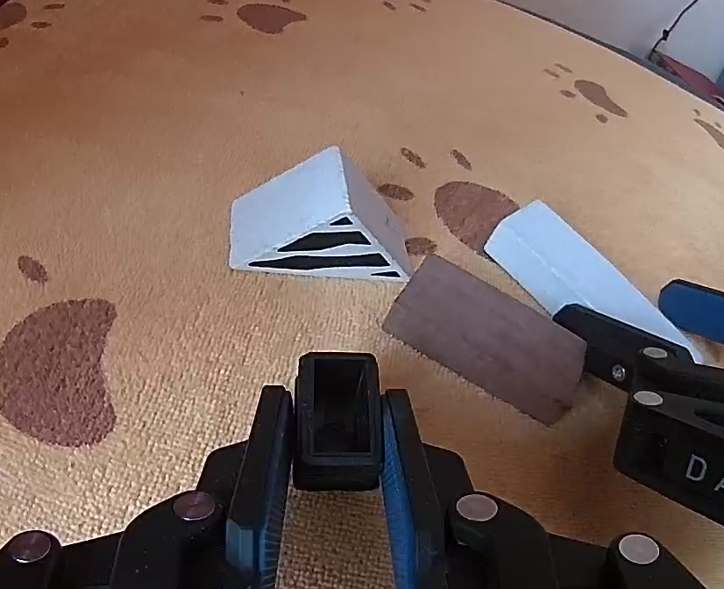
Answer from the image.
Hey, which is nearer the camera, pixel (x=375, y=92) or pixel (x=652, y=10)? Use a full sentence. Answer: Of pixel (x=375, y=92) and pixel (x=652, y=10), nearest the camera position is pixel (x=375, y=92).
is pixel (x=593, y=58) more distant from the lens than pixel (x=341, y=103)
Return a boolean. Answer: true
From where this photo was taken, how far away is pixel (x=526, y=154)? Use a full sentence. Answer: The depth of pixel (x=526, y=154) is 24.4 centimeters.
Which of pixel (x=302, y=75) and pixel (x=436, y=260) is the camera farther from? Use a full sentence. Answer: In terms of distance to the camera, between pixel (x=302, y=75) and pixel (x=436, y=260) the larger belongs to pixel (x=302, y=75).
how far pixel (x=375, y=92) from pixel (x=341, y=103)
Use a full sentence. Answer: Pixel (x=375, y=92) and pixel (x=341, y=103) sit about 2.4 centimeters from each other.
